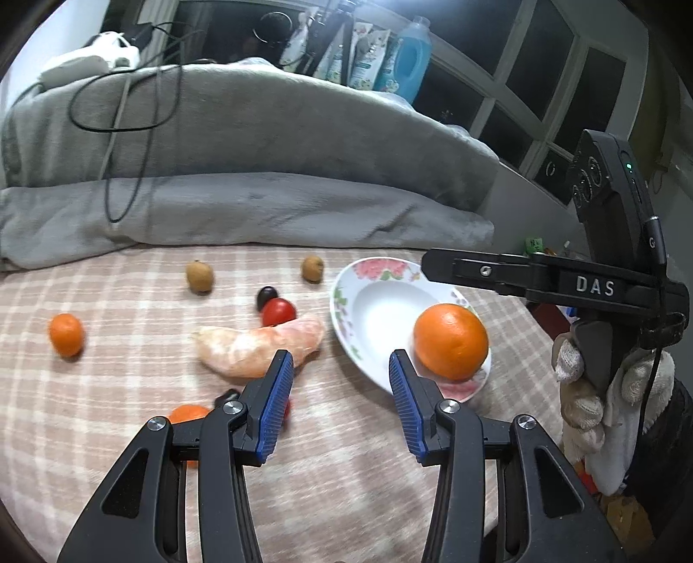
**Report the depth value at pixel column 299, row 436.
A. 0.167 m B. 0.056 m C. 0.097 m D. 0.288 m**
A

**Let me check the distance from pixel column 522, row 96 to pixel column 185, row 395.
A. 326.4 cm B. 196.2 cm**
B

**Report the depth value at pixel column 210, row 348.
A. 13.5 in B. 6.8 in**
B

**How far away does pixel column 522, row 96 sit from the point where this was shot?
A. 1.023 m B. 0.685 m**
A

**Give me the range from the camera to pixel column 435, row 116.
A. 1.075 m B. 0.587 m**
A

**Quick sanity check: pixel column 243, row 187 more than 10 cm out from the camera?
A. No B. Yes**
B

